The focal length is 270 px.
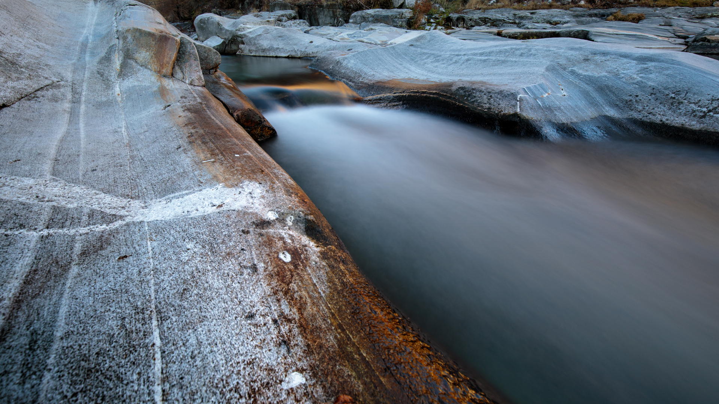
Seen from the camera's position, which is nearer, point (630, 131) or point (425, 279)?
point (425, 279)

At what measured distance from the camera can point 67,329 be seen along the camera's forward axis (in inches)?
34.9

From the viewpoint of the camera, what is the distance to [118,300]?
99cm

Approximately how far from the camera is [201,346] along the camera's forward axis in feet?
2.93

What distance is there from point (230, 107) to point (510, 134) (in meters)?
3.59

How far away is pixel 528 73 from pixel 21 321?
17.2ft

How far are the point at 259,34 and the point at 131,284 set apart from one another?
10920mm

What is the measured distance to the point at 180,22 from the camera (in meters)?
17.2

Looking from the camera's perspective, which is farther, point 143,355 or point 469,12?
point 469,12

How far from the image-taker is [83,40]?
358 cm

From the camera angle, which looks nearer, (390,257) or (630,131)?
(390,257)

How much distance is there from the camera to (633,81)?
12.4ft

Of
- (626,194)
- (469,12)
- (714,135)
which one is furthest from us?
(469,12)

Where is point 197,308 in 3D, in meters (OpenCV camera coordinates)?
(-0.60, 0.39, 1.00)

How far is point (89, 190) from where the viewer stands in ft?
4.99

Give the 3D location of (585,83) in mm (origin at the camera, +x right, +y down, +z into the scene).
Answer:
(3319, -1741, 3998)

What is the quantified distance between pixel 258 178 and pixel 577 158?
12.0ft

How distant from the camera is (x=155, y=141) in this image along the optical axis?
6.74ft

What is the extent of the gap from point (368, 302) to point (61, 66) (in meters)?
4.12

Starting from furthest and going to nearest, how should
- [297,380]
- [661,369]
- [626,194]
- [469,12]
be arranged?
1. [469,12]
2. [626,194]
3. [661,369]
4. [297,380]

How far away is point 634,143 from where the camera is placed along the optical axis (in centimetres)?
353

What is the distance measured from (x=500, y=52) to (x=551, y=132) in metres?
1.98

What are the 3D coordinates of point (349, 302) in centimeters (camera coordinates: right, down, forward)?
(-4, 42, 114)
